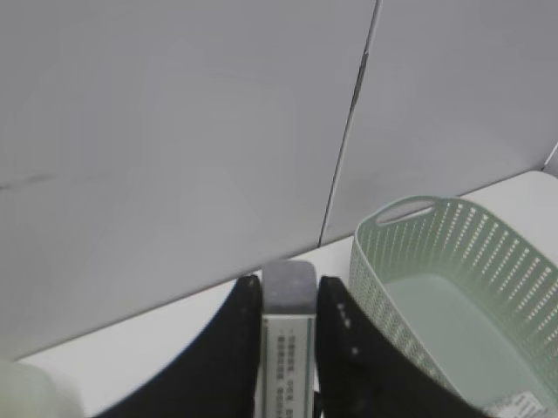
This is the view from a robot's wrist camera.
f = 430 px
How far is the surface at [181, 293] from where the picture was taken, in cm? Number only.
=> 40.1
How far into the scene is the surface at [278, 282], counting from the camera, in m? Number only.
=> 0.113
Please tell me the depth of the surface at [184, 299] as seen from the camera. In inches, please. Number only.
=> 15.7
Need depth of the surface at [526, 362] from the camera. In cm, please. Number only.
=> 37.6
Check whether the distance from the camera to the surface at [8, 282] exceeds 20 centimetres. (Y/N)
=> Y.
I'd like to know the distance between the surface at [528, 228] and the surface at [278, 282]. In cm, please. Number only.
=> 50.9
